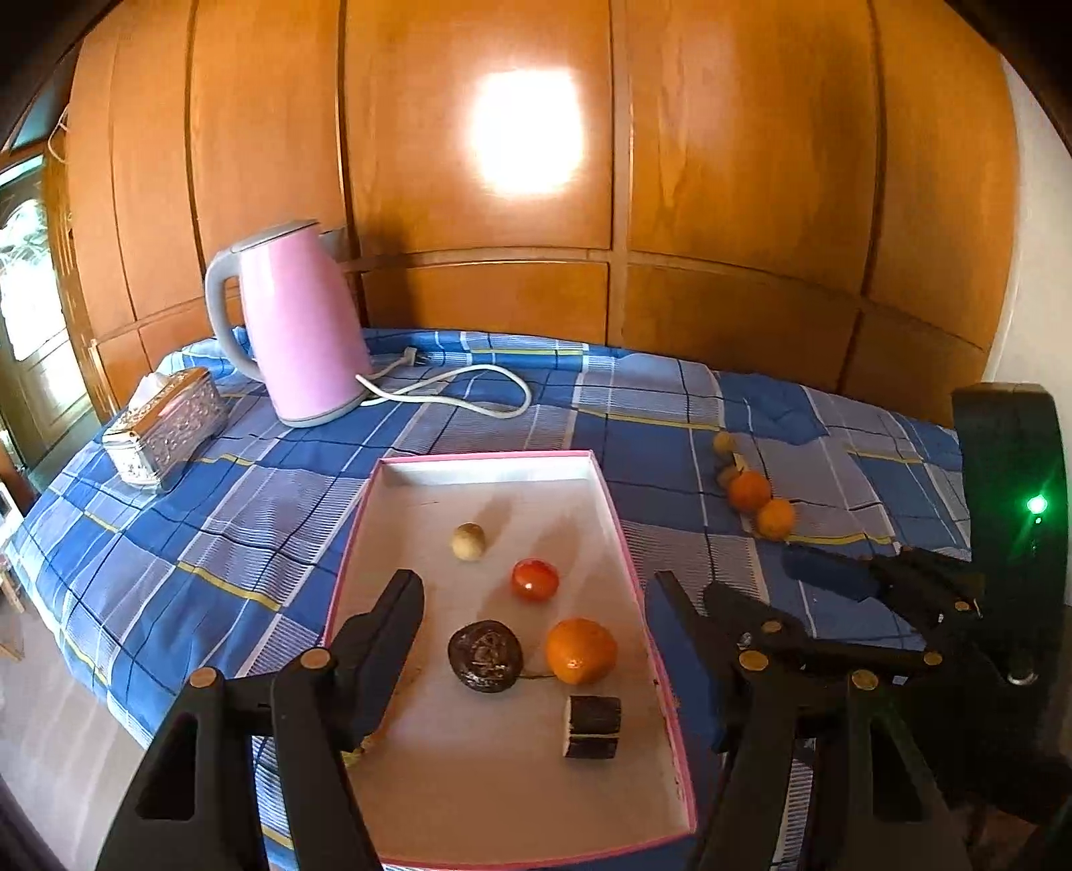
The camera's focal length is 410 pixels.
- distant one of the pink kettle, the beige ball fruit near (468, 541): The pink kettle.
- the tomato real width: 1.3in.
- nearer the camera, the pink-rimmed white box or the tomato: The tomato.
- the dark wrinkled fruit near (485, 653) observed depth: 8.2in.
